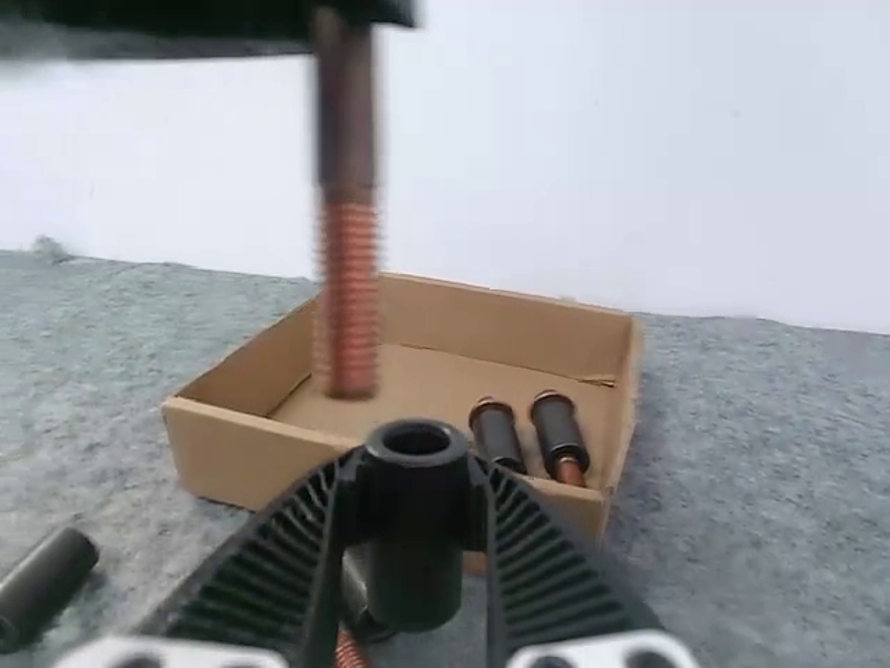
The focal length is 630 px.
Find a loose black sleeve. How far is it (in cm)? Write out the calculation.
Position in the image: (43, 583)
Endpoints: (13, 568), (61, 610)
Apparent span = sqrt((61 - 13)**2 + (610 - 568)**2) = 64 px
Physical span ~ 2.0 cm
Depth = focal length * physical span / apparent span = 630 * 2.0 / 64 = 19.7 cm
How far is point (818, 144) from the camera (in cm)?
35.2
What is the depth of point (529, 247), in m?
0.415
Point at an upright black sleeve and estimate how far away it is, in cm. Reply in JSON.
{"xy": [415, 518], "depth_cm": 11.4}
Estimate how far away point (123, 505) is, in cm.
23.4
